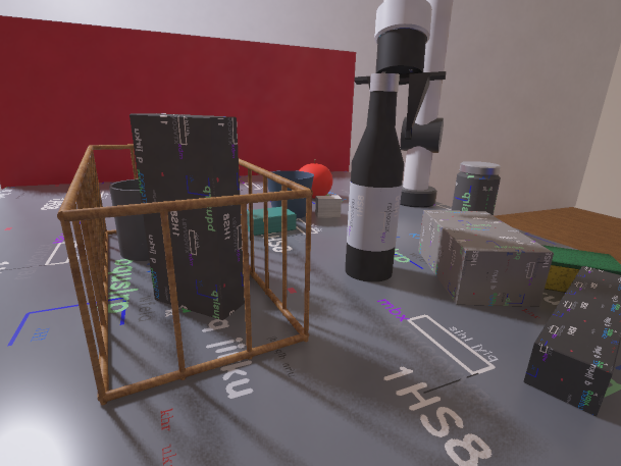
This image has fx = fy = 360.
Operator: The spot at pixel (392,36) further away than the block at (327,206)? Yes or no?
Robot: No.
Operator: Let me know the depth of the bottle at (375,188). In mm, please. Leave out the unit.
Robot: 389
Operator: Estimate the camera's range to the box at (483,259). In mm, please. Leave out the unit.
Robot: 361
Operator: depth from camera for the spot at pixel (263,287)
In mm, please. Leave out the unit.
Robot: 394
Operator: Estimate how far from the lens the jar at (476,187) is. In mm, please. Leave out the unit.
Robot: 565
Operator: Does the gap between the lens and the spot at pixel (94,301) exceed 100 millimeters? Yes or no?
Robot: Yes.
